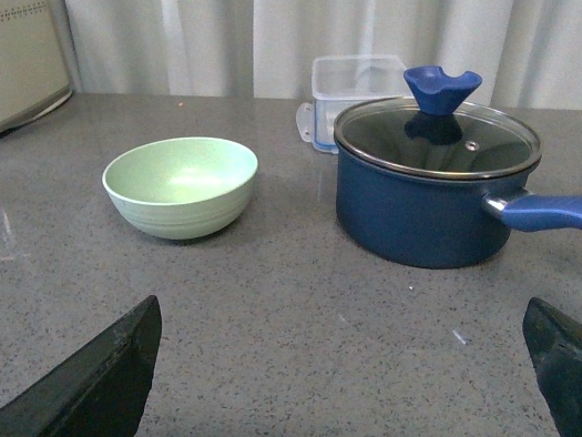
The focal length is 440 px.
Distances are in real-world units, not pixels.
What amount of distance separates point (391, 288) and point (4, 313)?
28.6cm

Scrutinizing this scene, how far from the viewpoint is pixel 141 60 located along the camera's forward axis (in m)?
0.767

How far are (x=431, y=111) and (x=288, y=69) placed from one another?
422 mm

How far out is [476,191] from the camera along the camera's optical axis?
0.312 meters

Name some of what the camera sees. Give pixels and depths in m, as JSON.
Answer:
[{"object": "navy pot", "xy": [430, 199], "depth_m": 0.320}]

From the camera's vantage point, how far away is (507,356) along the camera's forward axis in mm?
284

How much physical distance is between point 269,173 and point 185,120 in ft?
0.750

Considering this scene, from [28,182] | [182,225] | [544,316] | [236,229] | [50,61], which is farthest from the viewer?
[50,61]

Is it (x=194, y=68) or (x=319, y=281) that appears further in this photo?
(x=194, y=68)

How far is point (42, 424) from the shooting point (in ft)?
0.209

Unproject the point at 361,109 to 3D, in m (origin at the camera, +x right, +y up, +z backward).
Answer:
(0.068, 0.105, -0.420)

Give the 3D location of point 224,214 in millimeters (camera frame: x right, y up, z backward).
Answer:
(-56, 3, -374)

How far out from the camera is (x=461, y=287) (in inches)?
13.43

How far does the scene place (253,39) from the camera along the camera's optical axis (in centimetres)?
71.1

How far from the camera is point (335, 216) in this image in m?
0.431

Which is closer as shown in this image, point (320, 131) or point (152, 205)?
point (152, 205)

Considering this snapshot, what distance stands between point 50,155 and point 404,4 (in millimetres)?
542

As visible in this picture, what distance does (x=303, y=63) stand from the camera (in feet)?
2.397
